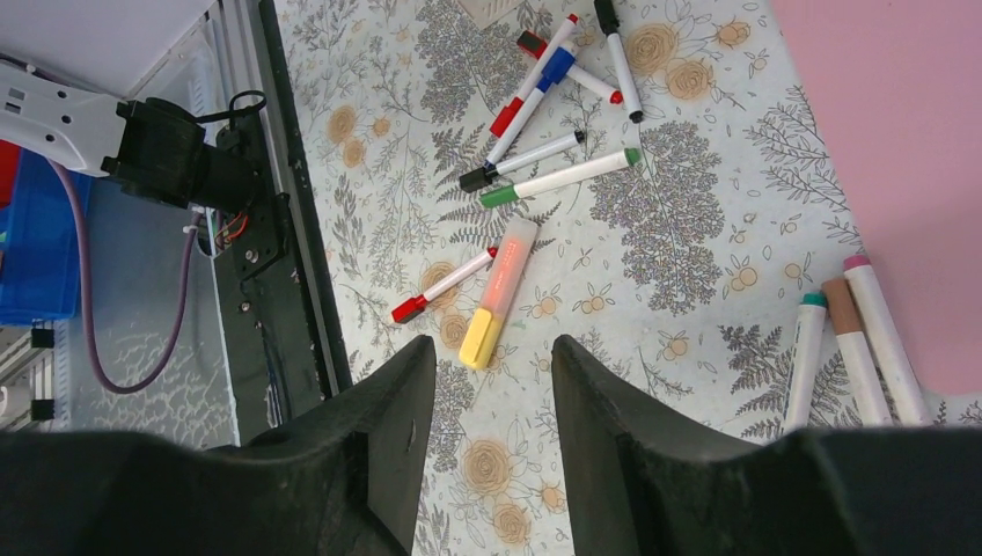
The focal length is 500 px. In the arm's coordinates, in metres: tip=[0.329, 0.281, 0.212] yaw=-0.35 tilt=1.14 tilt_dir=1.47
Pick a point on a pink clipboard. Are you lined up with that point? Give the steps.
Pink clipboard: pixel (885, 52)
Going straight down, the gripper lands at: (646, 367)
Offset right in the image ≈ 0.150 m
Offset up in the image ≈ 0.176 m
Image right, in the arm's axes = (cos(yaw), sin(yaw)) = (cos(-0.35), sin(-0.35)) = (0.939, -0.343)
Image up, in the arm's axes = (-sin(yaw), cos(yaw)) = (0.343, 0.939)
Move = offset right × image right + offset up × image up = 0.150 × (0.939, -0.343) + 0.176 × (0.343, 0.939) = (0.201, 0.114) m
Goal = tip + move = (0.329, 0.281) + (0.201, 0.114) = (0.530, 0.395) m
Length of the move = √(0.201² + 0.114²) = 0.231 m
Lined up (within 0.02 m)? 0.231 ≥ 0.02, so no
